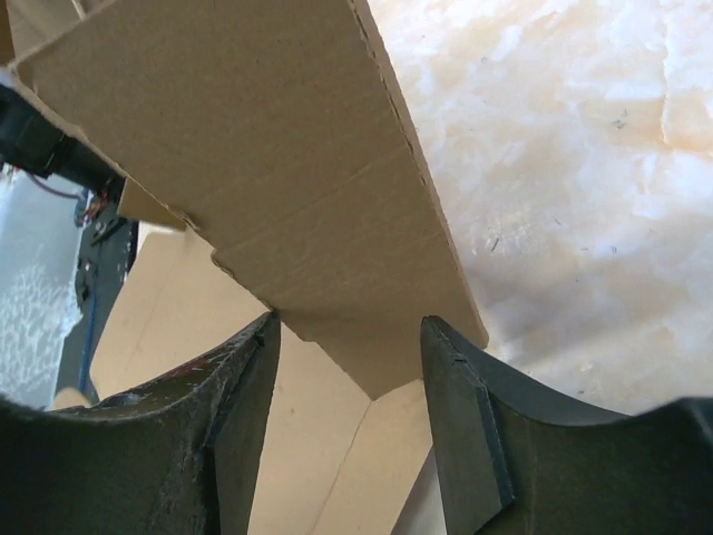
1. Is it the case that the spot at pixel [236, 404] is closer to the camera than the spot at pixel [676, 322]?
yes
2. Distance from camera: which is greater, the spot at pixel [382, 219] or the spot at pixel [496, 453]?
the spot at pixel [382, 219]
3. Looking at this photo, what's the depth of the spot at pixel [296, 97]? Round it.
about 4in
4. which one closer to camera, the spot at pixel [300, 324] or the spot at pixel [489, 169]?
the spot at pixel [300, 324]
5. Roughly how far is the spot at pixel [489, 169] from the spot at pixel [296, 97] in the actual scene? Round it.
about 7in
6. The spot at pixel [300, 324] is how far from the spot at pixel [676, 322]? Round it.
about 6in
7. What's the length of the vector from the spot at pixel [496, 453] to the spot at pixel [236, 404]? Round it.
about 2in
